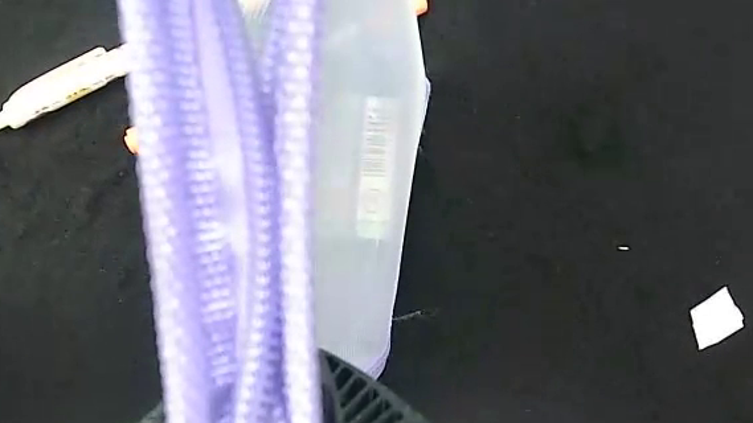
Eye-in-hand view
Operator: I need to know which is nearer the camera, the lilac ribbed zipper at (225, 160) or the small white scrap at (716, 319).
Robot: the lilac ribbed zipper
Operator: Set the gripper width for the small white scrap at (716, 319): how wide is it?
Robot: 23 millimeters
